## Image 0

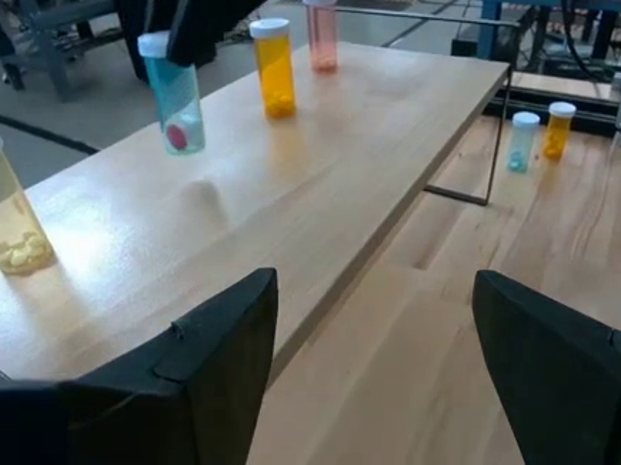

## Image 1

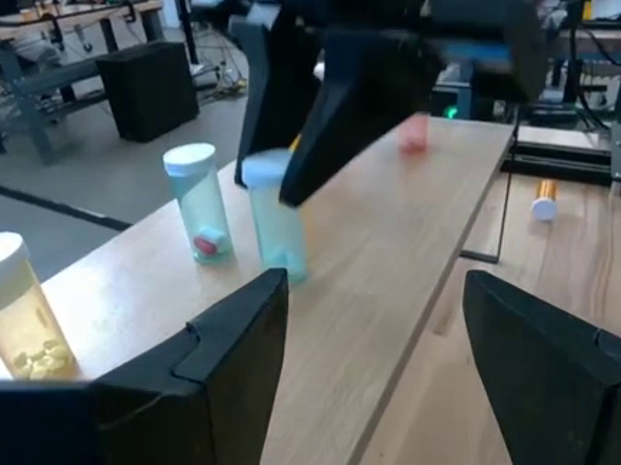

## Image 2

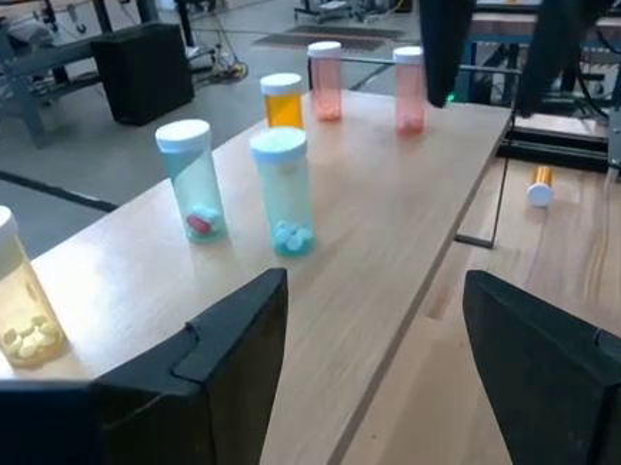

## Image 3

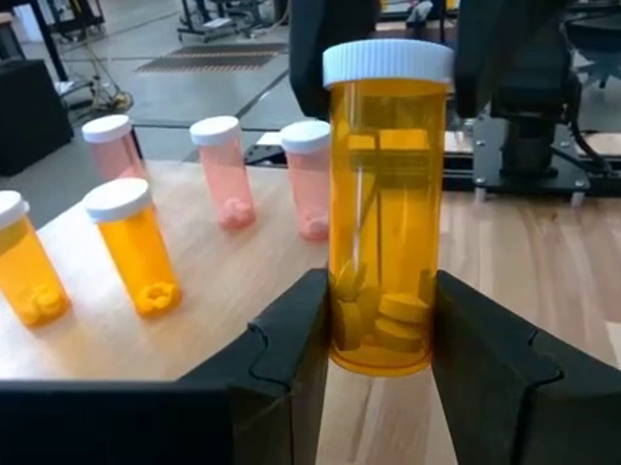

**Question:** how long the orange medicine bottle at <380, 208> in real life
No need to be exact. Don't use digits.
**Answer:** Sixty-four millimetres.

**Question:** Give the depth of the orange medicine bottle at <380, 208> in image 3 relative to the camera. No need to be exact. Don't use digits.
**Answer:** Eighty-nine millimetres.

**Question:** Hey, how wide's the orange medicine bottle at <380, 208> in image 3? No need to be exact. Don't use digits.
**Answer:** Twenty-two millimetres.

